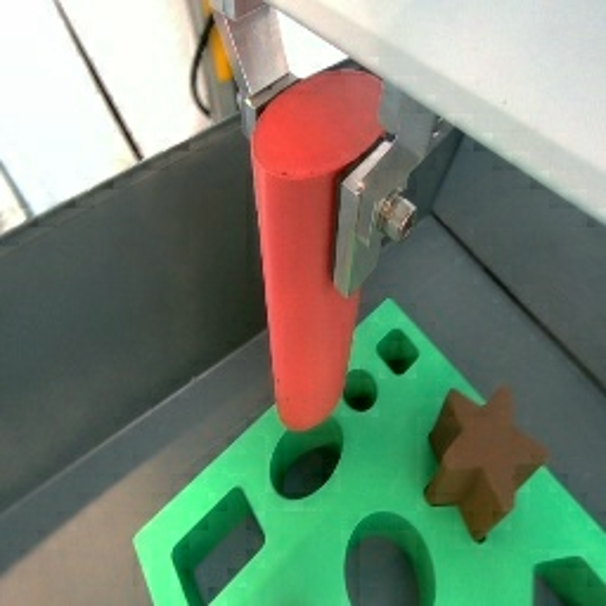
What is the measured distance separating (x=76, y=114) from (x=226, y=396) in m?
0.220

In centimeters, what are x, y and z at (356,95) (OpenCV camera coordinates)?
(2.1, -5.4, 12.8)

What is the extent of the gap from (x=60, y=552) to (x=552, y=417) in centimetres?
39.9

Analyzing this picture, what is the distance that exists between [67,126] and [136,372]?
0.165 metres

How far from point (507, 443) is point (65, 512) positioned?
322mm

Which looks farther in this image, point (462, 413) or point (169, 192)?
point (169, 192)

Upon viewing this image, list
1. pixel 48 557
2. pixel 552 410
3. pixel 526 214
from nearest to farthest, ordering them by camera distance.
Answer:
pixel 48 557
pixel 552 410
pixel 526 214

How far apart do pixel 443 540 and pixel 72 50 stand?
373 mm

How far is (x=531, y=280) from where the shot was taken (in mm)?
346

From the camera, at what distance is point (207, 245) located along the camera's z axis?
304 mm

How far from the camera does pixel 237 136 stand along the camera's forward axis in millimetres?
285

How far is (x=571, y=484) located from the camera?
0.912 ft

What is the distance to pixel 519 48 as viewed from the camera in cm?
6.1

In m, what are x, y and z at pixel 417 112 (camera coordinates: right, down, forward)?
(0.032, -0.038, 0.096)

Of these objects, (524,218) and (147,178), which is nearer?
(147,178)

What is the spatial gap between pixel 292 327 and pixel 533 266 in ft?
0.966

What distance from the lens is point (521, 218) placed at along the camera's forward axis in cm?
35.2

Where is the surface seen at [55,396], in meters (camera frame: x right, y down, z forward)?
(-0.187, 0.055, 0.285)

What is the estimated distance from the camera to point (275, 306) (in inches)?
6.19

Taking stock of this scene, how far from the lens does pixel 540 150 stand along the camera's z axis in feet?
0.219

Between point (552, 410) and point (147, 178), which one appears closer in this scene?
point (147, 178)

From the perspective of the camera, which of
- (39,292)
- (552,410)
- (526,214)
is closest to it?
(39,292)

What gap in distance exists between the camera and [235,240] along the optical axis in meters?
0.315
